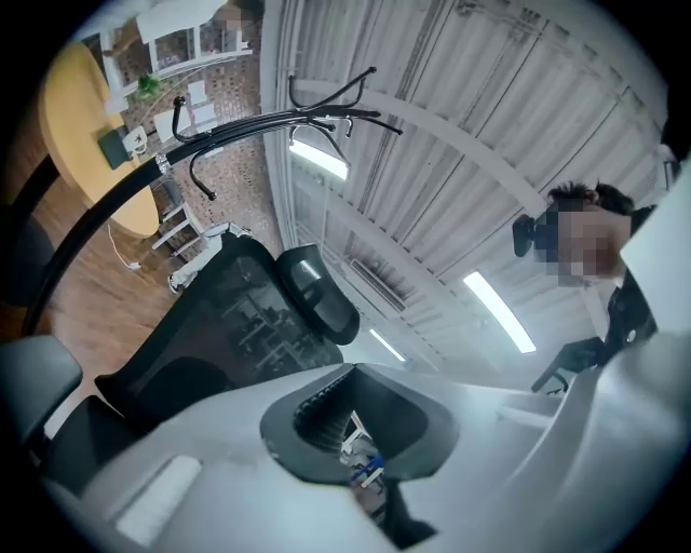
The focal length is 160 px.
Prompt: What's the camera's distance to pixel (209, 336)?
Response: 0.9 ft

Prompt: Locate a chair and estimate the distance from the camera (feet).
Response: (215, 335), 0.9 ft

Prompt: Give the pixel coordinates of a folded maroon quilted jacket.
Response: I can't see the folded maroon quilted jacket here.

